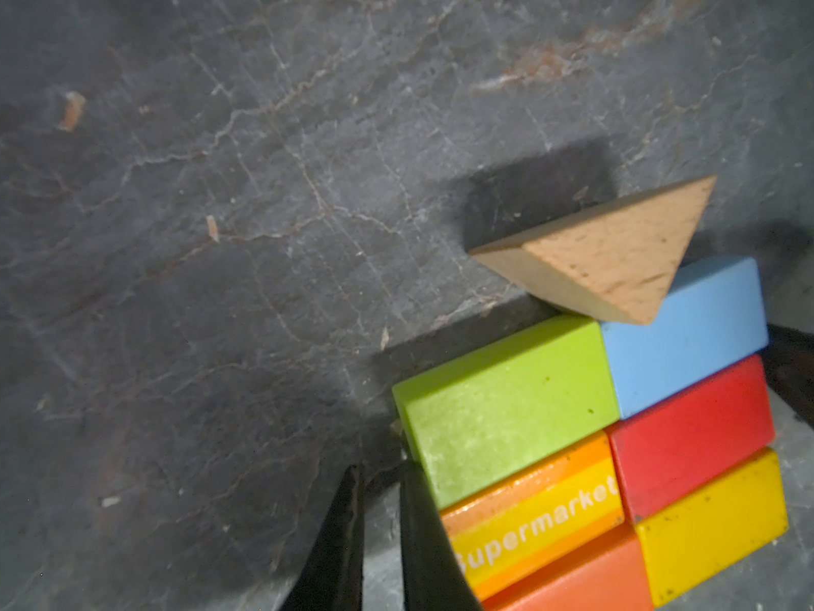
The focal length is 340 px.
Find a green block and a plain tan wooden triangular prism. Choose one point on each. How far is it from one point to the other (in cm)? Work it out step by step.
Green block: at (516, 399), depth ≈ 9.3 cm
Plain tan wooden triangular prism: at (597, 261), depth ≈ 8.0 cm
Offset in the image plane ≈ 3.7 cm
Depth offset = 9.3 - 8.0 = 1.3 cm
Total distance = sqrt(offset in the image plane^2 + depth offset^2) = sqrt(3.7^2 + 1.3^2) = 3.9 cm
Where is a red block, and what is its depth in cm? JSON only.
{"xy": [682, 442], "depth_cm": 10.7}
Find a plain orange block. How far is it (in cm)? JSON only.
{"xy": [597, 578], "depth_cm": 10.2}
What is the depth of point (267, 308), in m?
0.09
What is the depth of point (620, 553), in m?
0.10
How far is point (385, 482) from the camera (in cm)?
10.2
